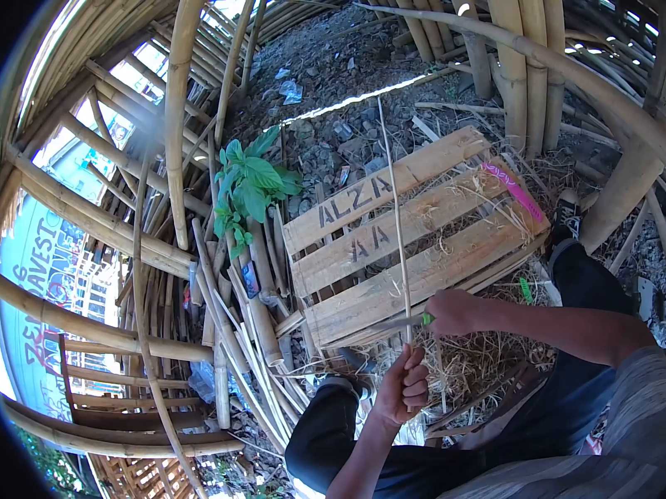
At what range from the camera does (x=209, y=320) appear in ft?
3.684

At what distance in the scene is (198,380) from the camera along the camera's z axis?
122.6 cm

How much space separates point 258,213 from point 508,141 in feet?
3.605

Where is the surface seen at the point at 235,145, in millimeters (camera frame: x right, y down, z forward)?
(-481, -489, 1094)

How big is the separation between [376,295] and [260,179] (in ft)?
2.477

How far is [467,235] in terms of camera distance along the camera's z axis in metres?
0.476

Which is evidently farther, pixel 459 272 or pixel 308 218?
pixel 308 218

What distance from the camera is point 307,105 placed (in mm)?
1576

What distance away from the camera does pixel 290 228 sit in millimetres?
695

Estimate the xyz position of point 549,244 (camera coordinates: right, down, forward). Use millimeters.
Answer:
(636, -13, 554)

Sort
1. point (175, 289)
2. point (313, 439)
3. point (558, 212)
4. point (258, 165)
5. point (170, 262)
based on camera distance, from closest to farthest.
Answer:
point (313, 439) → point (558, 212) → point (258, 165) → point (170, 262) → point (175, 289)

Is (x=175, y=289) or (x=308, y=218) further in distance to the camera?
(x=175, y=289)

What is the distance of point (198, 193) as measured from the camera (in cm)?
171.3

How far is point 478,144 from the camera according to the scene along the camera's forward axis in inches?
20.57

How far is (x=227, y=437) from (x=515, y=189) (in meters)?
1.595

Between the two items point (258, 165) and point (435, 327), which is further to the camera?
point (258, 165)

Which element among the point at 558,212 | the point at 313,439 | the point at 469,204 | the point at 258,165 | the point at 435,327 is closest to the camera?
the point at 435,327

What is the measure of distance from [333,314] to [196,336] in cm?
127.4

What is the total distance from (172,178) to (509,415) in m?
1.276

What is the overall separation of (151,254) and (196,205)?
573 millimetres

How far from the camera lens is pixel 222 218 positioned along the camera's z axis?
1.178 m

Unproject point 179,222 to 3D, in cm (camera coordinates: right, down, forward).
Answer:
(-72.5, -12.3, 103.5)

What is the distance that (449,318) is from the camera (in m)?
0.356
